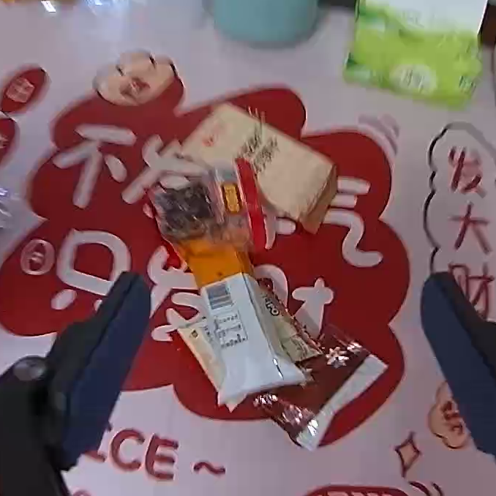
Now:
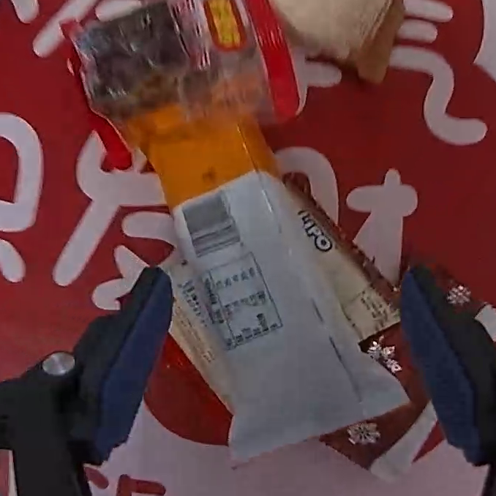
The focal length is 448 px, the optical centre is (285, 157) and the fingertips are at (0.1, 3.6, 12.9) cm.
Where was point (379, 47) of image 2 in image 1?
[316, 212]
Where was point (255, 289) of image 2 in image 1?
[237, 323]
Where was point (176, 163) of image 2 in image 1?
[203, 267]
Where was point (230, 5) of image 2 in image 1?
[235, 189]
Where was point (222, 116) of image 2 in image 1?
[228, 246]
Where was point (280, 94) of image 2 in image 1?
[257, 239]
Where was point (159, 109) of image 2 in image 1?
[196, 240]
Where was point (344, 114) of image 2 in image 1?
[294, 249]
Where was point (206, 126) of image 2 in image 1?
[220, 250]
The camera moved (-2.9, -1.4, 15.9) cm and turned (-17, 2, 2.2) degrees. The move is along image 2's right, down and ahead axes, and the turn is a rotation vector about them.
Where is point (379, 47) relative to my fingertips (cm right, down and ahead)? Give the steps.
Same point in image 1: (316, 212)
Lens distortion: small
Corrected for the turn = (316, 212) rotated by (17, -2, -2.2) degrees = (300, 77)
Disparity in x = 300 - 379 = -79 px
Pixels from centre = 300 - 285 = 15 px
Depth = (focal length * move right - pixels from centre * move ahead) / disparity = (448 * (-2.9) - 15 * 15.9) / (-79) = (-1299.2 - 238.5) / (-79) = -1537.7 / (-79) = 19.5 cm
Right of the camera ≈ 4.2 cm
Down from the camera ≈ -5.0 cm
From the fingertips = (right, down, depth) - fingertips = (4.2, -5.0, 19.5) - (0.1, 3.6, 12.9) = (4.1, -8.6, 6.6) cm
Would closing now pinch that exact spot? no
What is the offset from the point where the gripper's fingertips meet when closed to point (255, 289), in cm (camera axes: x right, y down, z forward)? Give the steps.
Same point in image 1: (237, 323)
Lens distortion: too large to triangulate
Depth by eye ≈ 12.4 cm
Right of the camera ≈ -0.9 cm
Down from the camera ≈ 3.8 cm
From the fingertips = (right, down, depth) - fingertips = (-0.9, 3.8, 12.4) - (0.1, 3.6, 12.9) = (-1.0, 0.2, -0.5) cm
Would closing now pinch that exact spot? yes
